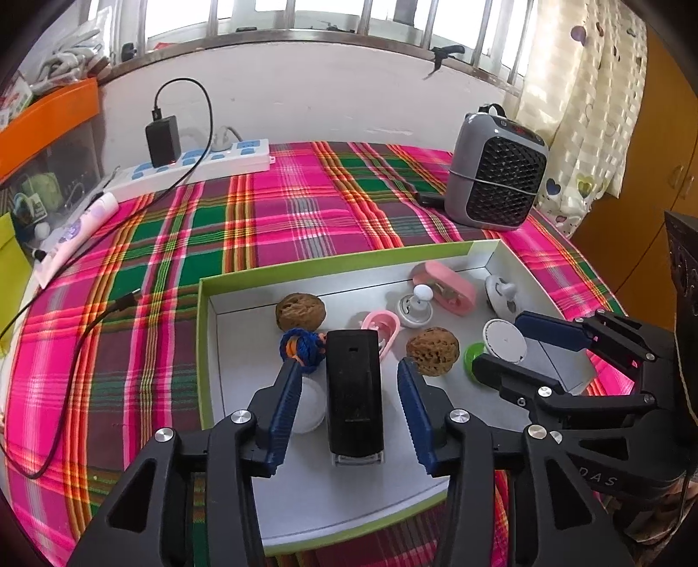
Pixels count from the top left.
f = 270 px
dist the black flip case at (354, 388) to the green-rimmed box at (204, 331), in metres?
approximately 0.086 m
Tell me if the black flip case would slide into a 0.05 m opening without touching the sides. Return a boolean.
true
